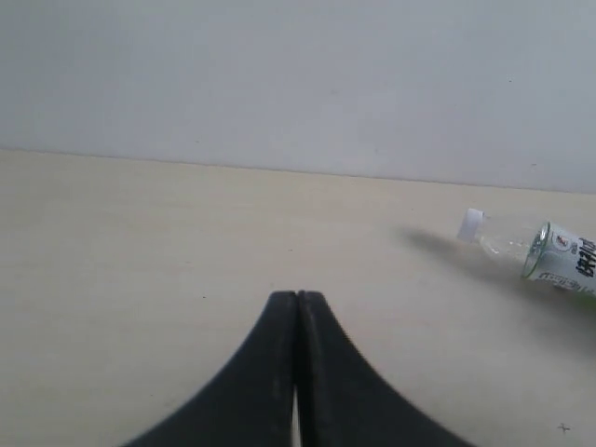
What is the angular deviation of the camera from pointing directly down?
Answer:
53 deg.
